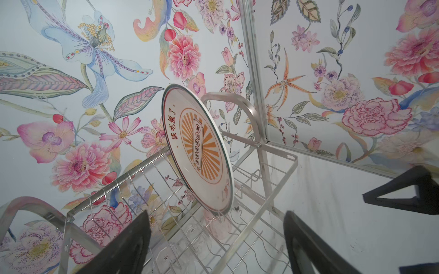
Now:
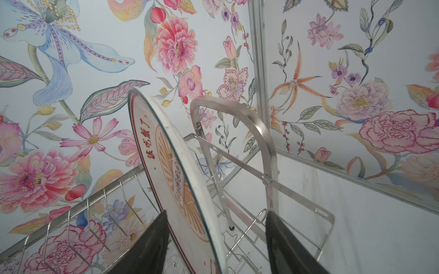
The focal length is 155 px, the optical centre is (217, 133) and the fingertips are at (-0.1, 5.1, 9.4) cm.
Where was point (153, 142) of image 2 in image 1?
[177, 125]
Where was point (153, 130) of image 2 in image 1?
[178, 115]
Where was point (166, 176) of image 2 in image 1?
[186, 150]
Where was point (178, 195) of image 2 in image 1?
[196, 160]
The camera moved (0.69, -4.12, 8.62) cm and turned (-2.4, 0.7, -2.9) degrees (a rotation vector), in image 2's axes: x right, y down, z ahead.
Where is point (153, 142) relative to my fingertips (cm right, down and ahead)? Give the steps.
Same point in image 1: (177, 125)
Lens distortion: small, but non-square pixels can throw off triangulation
Estimated depth ≈ 20.8 cm
Right of the camera = (x - centre x) · depth / focal length = (153 - 217) · 20.8 / 155 = -8.6 cm
Down from the camera = (y - centre y) · depth / focal length = (142 - 133) · 20.8 / 155 = 1.2 cm
From the fingertips = (right, down, depth) - fingertips = (-8.6, 1.2, 20.8) - (-0.1, 5.1, 9.4) = (-8.5, -3.9, 11.4) cm
Between the fingers? no
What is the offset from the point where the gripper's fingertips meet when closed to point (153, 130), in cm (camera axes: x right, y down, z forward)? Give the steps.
Same point in image 1: (178, 115)
Lens distortion: small
Without the rotation = (178, 115) rotated by (2.4, -0.7, 2.9) degrees = (177, 106)
Disparity in x = 177 - 153 = 24 px
Pixels from centre = 177 - 217 = -40 px
Depth = (focal length · move right - pixels from centre · move ahead) / disparity = (155 · 0.69 - (-40) · 8.62) / 24 = (106.95 - (-344.8)) / 24 = 451.75 / 24 = 18.8 cm
Right of the camera = (x - centre x) · depth / focal length = (153 - 217) · 18.8 / 155 = -7.8 cm
Down from the camera = (y - centre y) · depth / focal length = (130 - 133) · 18.8 / 155 = -0.4 cm
From the fingertips = (right, down, depth) - fingertips = (-7.8, -0.4, 18.8) - (-0.1, 5.1, 9.4) = (-7.7, -5.5, 9.4) cm
Between the fingers? no
